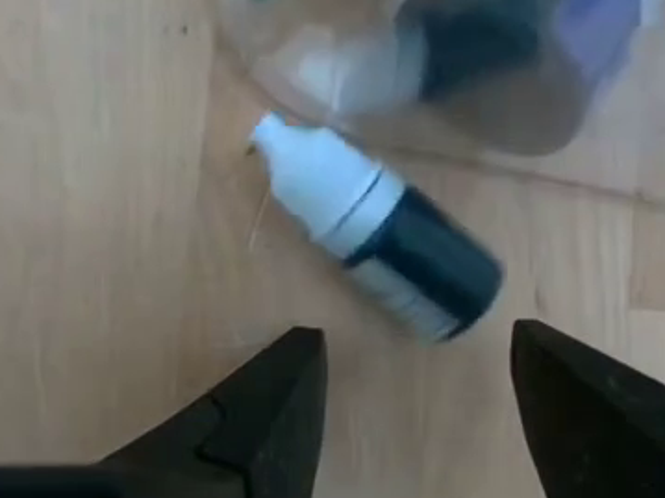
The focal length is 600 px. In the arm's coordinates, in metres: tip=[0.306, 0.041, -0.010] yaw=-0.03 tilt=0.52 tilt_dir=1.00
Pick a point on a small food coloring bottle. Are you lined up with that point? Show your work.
Small food coloring bottle: at (382, 250)
Going straight down, the gripper lands at: (419, 344)
Error right in the picture ≈ -0.011 m
Error up in the picture ≈ 0.017 m
Picture right, in the arm's axes = (cos(yaw), sin(yaw)) = (cos(-0.03), sin(-0.03)) = (1.000, -0.030)
Picture up, in the arm's axes = (-sin(yaw), cos(yaw)) = (0.030, 1.000)
Move = error right × picture right + error up × picture up = -0.011 × (1.000, -0.030) + 0.017 × (0.030, 1.000) = (-0.010, 0.017) m
Target = tip + move = (0.306, 0.041) + (-0.010, 0.017) = (0.296, 0.058) m
Distance to move = √((-0.010)² + 0.017²) = 0.01972 m
Lined up (within 0.02 m)? 0.01972 < 0.02, so yes
